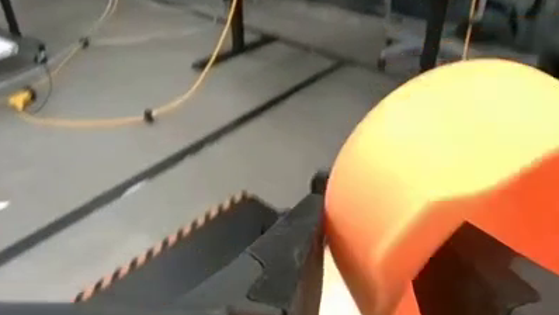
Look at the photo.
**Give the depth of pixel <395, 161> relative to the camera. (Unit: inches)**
3.3

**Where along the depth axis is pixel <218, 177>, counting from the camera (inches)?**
82.0

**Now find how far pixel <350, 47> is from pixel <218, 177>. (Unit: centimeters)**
174.7

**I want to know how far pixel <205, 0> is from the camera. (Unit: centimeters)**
419.2

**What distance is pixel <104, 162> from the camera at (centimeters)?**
217.4

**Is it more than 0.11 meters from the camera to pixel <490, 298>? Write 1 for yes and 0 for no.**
0

